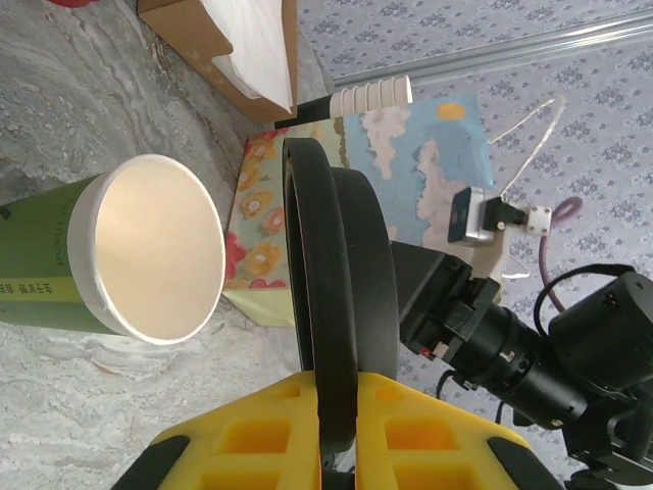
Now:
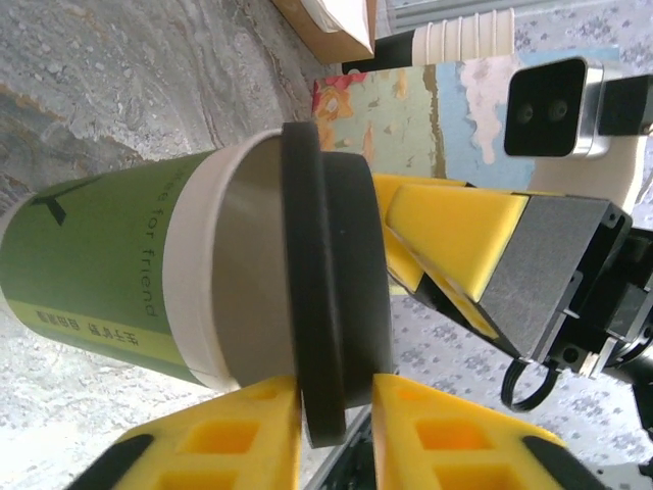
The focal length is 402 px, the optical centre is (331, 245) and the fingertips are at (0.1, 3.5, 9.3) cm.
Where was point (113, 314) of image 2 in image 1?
[35, 273]
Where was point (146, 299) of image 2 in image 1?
[56, 254]
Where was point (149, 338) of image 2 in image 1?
[59, 284]
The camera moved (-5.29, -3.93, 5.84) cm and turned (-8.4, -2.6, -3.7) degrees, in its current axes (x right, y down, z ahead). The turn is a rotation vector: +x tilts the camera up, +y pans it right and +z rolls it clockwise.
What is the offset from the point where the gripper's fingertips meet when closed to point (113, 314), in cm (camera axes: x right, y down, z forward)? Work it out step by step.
Match in image 1: (35, 273)
Lens distortion: small
With the camera's turn undone = (35, 273) rotated by (8.4, 2.6, 3.7) degrees = (62, 196)
Shift in y = 196 - 314 = -118 px
Pixels from centre = 196 - 245 = -49 px
Depth = (focal length * move down - pixels from centre * move ahead) / shift = (402 * (-3.93) - (-49) * 5.84) / (-118) = (-1579.86 - (-286.16)) / (-118) = -1293.7 / (-118) = 11.0 cm
Right of the camera = (x - centre x) * depth / focal length = (113 - 331) * 11.0 / 402 = -6.0 cm
Down from the camera = (y - centre y) * depth / focal length = (314 - 245) * 11.0 / 402 = 1.9 cm
Offset = (right, down, depth) - fingertips = (-6.0, 1.9, 11.0) - (0.1, 3.5, 9.3) = (-6.1, -1.6, 1.7) cm
Between the fingers? no
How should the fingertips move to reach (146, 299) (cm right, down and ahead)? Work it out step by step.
Match in image 1: (56, 254)
Lens distortion: small
With the camera's turn undone = (56, 254) rotated by (8.4, 2.6, 3.7) degrees = (81, 178)
Shift in y = 178 - 299 = -121 px
Pixels from centre = 178 - 245 = -67 px
Depth = (focal length * move down - pixels from centre * move ahead) / shift = (402 * (-3.93) - (-67) * 5.84) / (-121) = (-1579.86 - (-391.28)) / (-121) = -1188.58 / (-121) = 9.8 cm
Right of the camera = (x - centre x) * depth / focal length = (146 - 331) * 9.8 / 402 = -4.5 cm
Down from the camera = (y - centre y) * depth / focal length = (299 - 245) * 9.8 / 402 = 1.3 cm
Offset = (right, down, depth) - fingertips = (-4.5, 1.3, 9.8) - (0.1, 3.5, 9.3) = (-4.6, -2.2, 0.5) cm
Between the fingers? maybe
